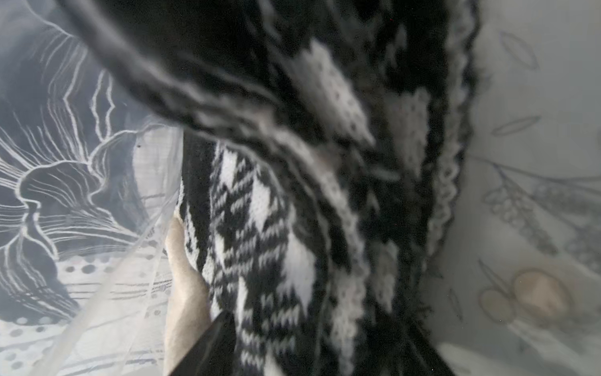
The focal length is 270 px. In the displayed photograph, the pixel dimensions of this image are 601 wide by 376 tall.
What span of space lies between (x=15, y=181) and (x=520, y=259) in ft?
1.806

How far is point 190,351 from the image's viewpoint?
7.7cm

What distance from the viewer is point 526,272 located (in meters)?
0.065

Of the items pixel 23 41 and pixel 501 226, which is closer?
pixel 501 226

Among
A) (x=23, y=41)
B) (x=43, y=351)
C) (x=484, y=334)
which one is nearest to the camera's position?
(x=484, y=334)

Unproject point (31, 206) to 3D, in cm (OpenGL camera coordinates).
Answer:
(-38.3, -2.3, -39.9)

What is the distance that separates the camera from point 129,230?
0.464 m

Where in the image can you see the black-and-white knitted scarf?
[263, 244]

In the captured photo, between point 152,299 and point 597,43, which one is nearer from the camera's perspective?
point 597,43

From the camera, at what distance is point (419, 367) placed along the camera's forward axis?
0.070 m

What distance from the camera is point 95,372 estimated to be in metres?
0.493

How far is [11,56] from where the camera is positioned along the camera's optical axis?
35.5cm

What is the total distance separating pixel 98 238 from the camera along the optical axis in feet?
1.465

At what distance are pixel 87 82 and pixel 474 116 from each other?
498 millimetres

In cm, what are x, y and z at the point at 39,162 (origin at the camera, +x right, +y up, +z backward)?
(-36.8, 3.5, -39.1)

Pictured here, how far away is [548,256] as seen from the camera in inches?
2.42

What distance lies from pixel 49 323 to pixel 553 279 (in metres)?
0.614
